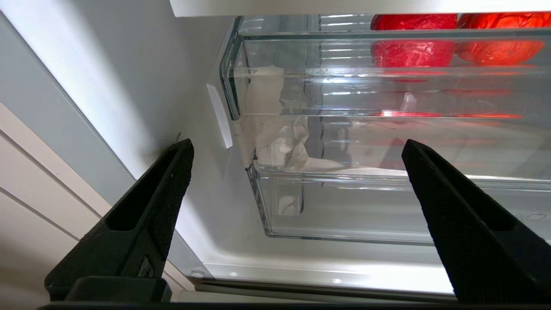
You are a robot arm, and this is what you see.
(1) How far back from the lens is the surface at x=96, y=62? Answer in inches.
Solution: 3.7 in
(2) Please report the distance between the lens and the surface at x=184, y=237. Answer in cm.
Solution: 19.3 cm
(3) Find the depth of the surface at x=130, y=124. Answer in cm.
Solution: 11.4 cm
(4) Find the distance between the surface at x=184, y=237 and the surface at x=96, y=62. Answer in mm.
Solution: 133 mm
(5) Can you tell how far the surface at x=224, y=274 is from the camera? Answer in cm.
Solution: 23.0 cm
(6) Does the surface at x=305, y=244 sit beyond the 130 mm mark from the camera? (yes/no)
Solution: Yes
